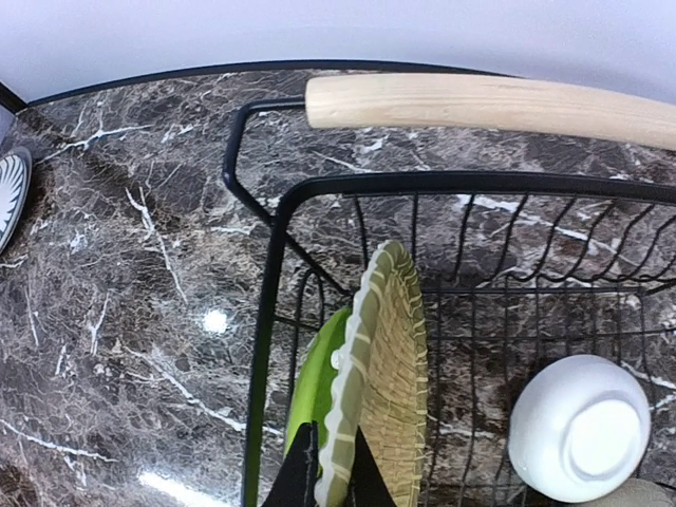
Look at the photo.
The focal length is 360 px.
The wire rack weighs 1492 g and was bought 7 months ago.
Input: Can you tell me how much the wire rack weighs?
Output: The wire rack weighs 1492 g.
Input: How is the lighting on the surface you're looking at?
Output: Bright, with glare spots
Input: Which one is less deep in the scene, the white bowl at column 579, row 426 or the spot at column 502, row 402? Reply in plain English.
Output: The white bowl at column 579, row 426 and the spot at column 502, row 402 differ in depth, and the closer of them is the white bowl at column 579, row 426.
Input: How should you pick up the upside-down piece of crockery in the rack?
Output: Grip it gently by the rim and lift it straight up so it doesn't knock against the wires.
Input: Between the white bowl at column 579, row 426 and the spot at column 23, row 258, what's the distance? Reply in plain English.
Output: The real-world distance between the white bowl at column 579, row 426 and the spot at column 23, row 258 is approximately 63.0 cm.
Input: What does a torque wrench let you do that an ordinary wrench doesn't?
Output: It lets you tighten a bolt or nut to a specific, measured torque.
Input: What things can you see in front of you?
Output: I can see a black wire rack with a wooden handle, a woven-patterned dish, a green dish, a white bowl and a dark marbled surface.
